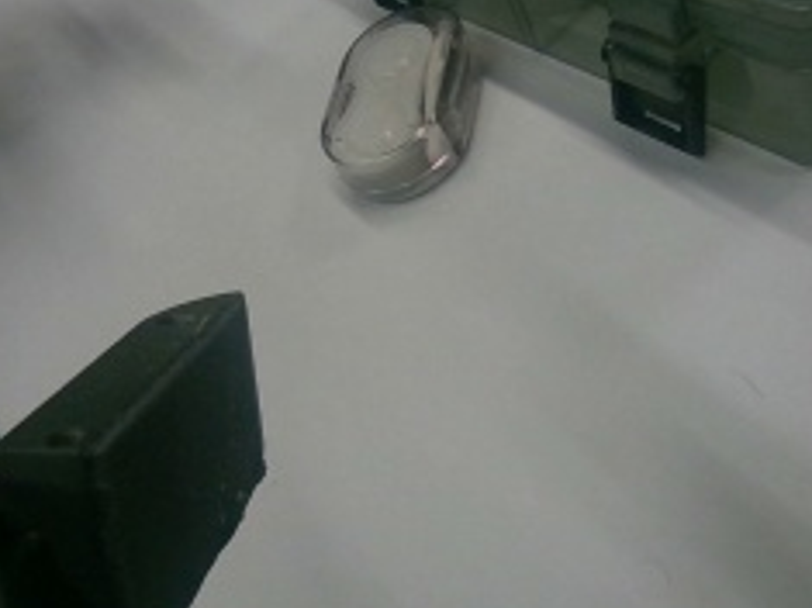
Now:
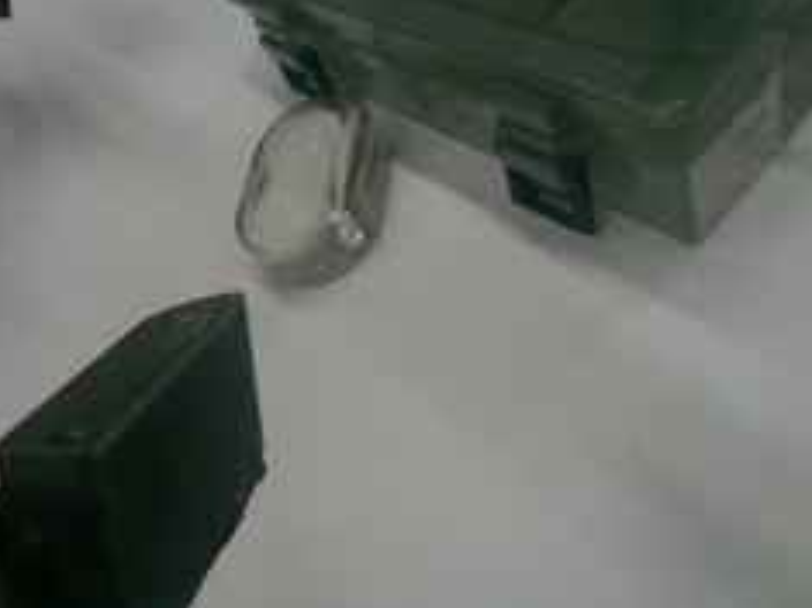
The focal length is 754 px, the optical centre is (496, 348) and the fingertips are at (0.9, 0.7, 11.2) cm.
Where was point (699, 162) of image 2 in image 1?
out of view
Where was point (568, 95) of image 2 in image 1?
out of view
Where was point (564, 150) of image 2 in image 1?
[682, 57]
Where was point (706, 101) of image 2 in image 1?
out of view
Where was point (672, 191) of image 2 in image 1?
[797, 105]
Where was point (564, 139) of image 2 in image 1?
[684, 44]
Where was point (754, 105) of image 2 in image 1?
out of view
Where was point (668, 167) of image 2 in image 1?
[800, 75]
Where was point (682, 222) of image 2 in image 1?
[804, 142]
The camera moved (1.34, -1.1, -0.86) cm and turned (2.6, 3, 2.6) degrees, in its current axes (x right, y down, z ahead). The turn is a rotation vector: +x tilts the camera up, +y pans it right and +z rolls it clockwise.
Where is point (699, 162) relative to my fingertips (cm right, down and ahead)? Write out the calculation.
Match in image 1: out of view, so can't triangulate
Depth by eye ≈ 16.5 cm
Right of the camera = (x − centre x) × depth ÷ focal length = (699 − 496) × 16.5 ÷ 754 = 4.4 cm
Down from the camera = (y − centre y) × depth ÷ focal length = (162 − 348) × 16.5 ÷ 754 = -4.1 cm
From the fingertips = (right, down, depth) − fingertips = (4.4, -4.1, 16.5) − (0.9, 0.7, 11.2) = (3.5, -4.8, 5.3) cm
Would the fingertips close on that exact spot? no
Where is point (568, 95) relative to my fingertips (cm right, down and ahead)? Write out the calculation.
Match in image 1: out of view, so can't triangulate
Depth by eye ≈ 16.6 cm
Right of the camera = (x − centre x) × depth ÷ focal length = (568 − 496) × 16.6 ÷ 754 = 1.6 cm
Down from the camera = (y − centre y) × depth ÷ focal length = (95 − 348) × 16.6 ÷ 754 = -5.6 cm
From the fingertips = (right, down, depth) − fingertips = (1.6, -5.6, 16.6) − (0.9, 0.7, 11.2) = (0.7, -6.3, 5.4) cm
Would the fingertips close on that exact spot? no
